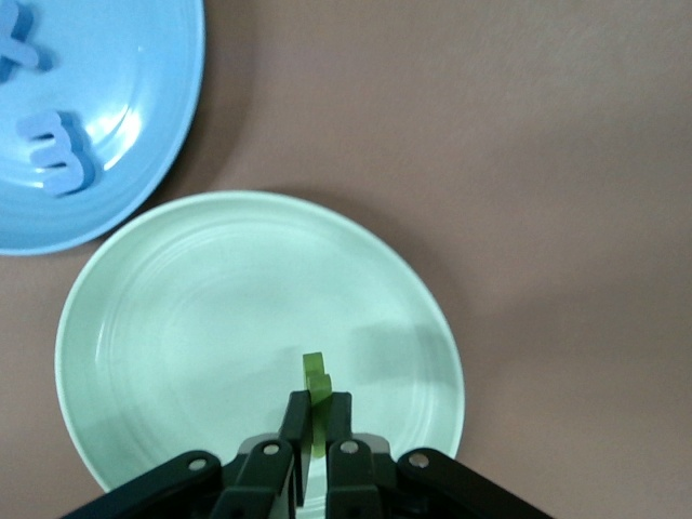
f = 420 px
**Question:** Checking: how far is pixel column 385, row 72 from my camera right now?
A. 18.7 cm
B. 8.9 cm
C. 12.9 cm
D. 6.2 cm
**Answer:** A. 18.7 cm

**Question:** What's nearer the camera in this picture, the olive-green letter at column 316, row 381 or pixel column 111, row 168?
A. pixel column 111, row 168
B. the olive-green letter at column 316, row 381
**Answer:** B. the olive-green letter at column 316, row 381

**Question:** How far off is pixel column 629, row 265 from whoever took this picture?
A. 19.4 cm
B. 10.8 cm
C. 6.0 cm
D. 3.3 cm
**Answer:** A. 19.4 cm

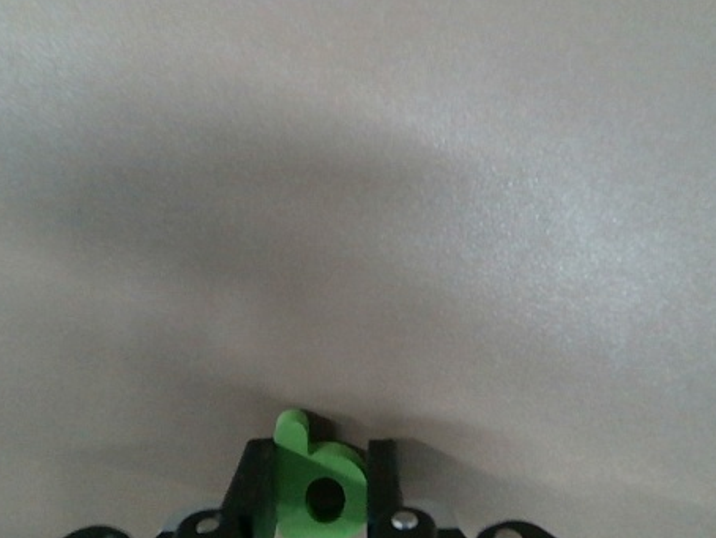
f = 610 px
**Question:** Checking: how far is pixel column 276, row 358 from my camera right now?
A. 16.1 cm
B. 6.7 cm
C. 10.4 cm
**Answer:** A. 16.1 cm

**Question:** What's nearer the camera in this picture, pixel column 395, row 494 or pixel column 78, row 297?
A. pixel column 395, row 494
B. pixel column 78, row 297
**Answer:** A. pixel column 395, row 494

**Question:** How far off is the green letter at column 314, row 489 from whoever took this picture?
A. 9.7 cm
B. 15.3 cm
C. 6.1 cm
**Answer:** B. 15.3 cm

